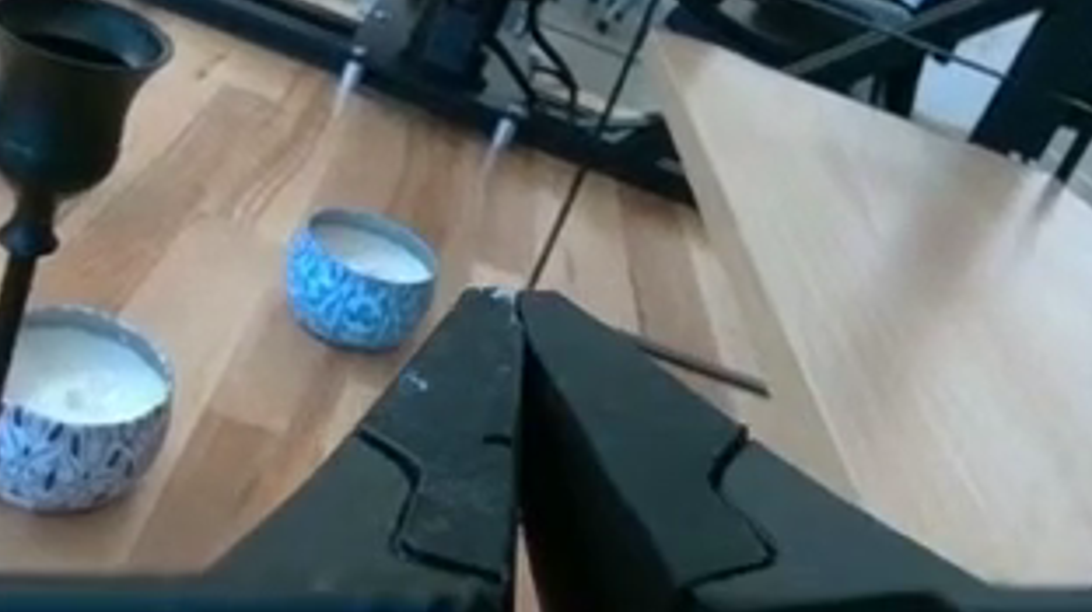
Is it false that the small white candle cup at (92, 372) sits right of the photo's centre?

yes

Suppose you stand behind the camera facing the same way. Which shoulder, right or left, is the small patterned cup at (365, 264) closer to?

left

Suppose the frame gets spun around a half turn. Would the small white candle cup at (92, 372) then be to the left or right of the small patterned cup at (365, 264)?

right

